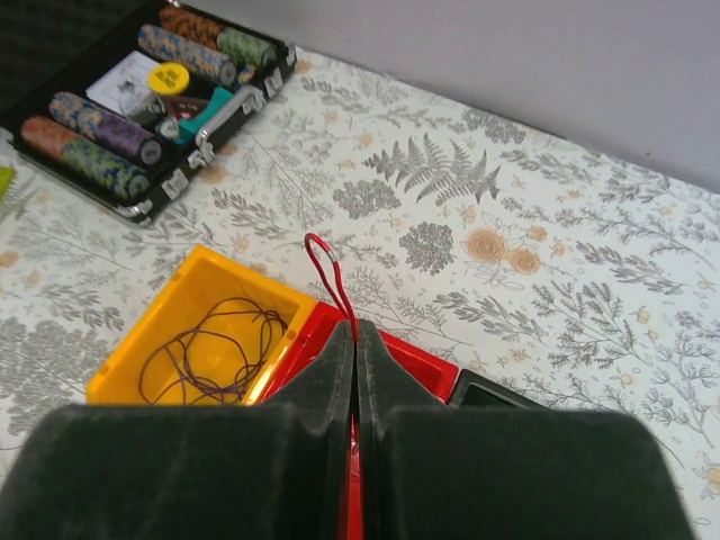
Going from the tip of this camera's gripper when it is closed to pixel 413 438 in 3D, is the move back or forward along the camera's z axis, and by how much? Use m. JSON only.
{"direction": "back", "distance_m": 0.117}

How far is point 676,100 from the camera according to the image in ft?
1.412

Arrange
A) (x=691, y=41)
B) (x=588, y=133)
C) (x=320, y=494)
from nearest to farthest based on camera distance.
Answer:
(x=320, y=494) < (x=691, y=41) < (x=588, y=133)

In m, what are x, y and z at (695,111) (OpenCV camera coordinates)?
(0.331, -0.161, 0.432)

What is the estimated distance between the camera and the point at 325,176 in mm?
506

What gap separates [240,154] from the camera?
52.5cm

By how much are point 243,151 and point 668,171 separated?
49.2 centimetres

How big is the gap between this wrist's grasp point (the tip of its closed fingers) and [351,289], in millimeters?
292

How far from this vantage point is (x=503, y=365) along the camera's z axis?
1.321 ft

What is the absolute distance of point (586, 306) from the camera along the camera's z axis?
1.396 ft

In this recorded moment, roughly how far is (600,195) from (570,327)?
167mm

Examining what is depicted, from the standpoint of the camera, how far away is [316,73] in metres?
0.585

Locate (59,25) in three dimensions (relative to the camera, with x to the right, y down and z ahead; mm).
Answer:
(-360, -298, 523)

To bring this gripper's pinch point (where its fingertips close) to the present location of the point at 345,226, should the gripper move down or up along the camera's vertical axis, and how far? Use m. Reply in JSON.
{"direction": "up", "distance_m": 0.071}

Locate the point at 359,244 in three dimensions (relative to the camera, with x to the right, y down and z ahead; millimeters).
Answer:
(-1, -32, 465)

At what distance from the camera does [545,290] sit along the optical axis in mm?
434

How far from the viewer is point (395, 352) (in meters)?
0.336

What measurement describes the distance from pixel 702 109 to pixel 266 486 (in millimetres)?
551

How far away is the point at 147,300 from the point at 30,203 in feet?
0.681

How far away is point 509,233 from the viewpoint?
18.30 inches

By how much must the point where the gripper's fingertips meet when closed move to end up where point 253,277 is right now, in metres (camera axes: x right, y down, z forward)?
(-0.086, -0.017, 0.213)

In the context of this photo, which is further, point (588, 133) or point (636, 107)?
point (588, 133)

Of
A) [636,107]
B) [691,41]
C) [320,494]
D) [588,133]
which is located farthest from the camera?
[588,133]

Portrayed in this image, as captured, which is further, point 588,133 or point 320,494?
point 588,133

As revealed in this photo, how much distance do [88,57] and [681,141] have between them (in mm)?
704

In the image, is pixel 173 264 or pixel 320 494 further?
pixel 173 264

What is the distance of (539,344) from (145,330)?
0.342m
